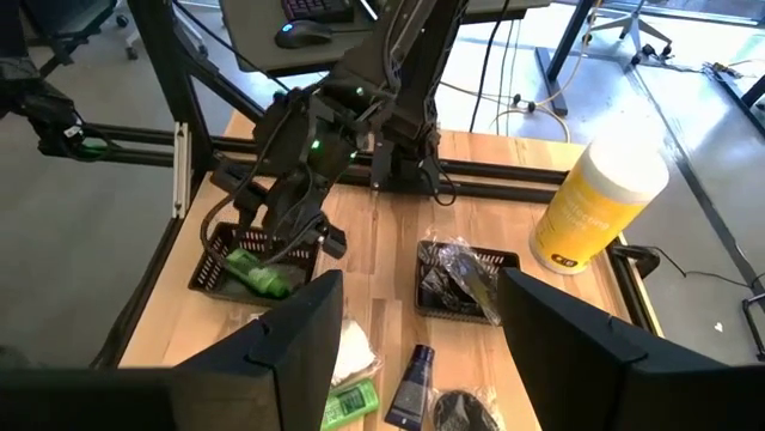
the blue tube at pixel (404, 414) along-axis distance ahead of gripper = 0.27 m
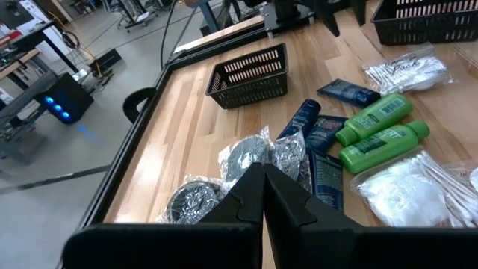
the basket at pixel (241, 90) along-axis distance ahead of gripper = 0.34 m
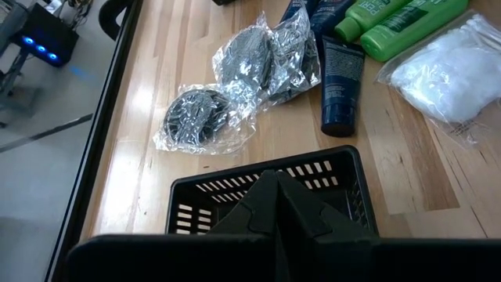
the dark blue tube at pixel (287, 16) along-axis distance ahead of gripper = 0.23 m
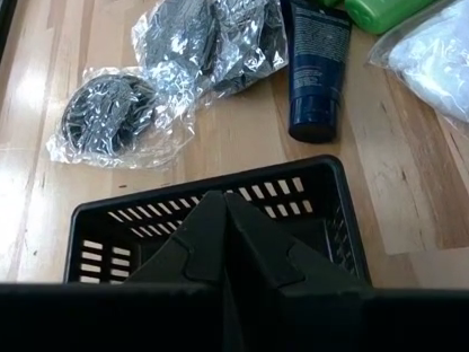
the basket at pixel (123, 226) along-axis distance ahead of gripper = 0.11 m
